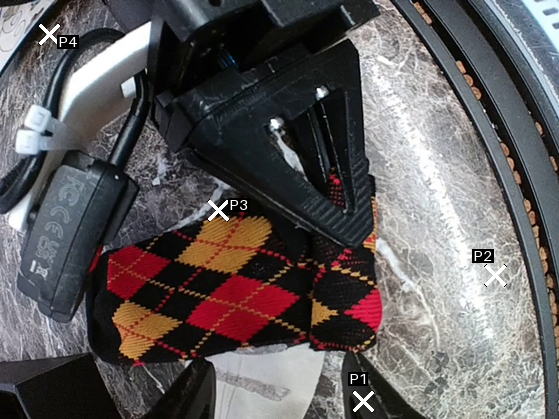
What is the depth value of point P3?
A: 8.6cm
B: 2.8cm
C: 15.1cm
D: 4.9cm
C
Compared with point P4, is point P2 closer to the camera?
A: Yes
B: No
A
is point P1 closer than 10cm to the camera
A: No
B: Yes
B
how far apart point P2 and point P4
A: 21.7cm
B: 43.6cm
B
